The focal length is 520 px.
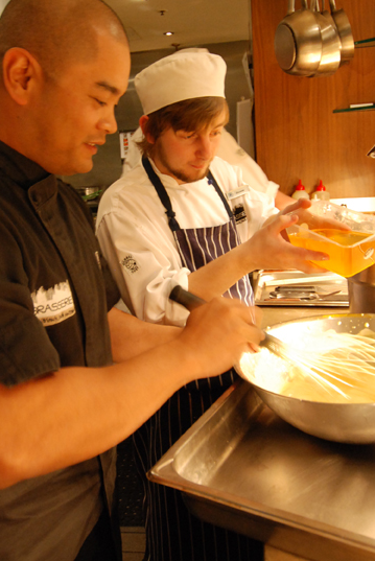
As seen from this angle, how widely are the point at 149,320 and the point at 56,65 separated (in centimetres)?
83

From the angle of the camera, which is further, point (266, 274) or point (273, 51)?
point (273, 51)

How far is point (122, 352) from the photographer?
4.47 feet

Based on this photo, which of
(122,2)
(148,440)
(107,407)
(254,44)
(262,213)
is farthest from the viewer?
(122,2)

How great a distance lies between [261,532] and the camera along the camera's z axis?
0.78 m

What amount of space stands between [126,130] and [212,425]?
18.1 ft

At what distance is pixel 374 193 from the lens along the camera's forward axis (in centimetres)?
304

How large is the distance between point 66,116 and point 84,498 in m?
0.76

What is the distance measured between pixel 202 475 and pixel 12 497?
34cm

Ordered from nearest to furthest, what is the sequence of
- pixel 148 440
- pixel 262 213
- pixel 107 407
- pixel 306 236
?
1. pixel 107 407
2. pixel 306 236
3. pixel 148 440
4. pixel 262 213

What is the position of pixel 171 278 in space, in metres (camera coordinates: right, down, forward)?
(-0.05, -0.01, 1.52)

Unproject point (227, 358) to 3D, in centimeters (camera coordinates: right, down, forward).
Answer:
(7, 13, 94)

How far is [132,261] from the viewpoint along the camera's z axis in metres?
1.54

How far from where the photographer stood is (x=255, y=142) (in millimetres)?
3176

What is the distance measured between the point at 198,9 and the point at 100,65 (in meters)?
3.99

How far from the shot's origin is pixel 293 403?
34.0 inches

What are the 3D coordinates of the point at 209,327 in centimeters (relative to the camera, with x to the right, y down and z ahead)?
(4, 8, 94)

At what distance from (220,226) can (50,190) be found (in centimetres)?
99

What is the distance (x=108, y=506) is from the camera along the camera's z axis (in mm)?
1180

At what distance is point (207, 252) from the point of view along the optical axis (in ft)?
5.89

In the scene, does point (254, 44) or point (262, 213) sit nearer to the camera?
point (262, 213)

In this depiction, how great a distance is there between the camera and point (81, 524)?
3.61ft

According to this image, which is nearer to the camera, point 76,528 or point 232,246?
point 76,528
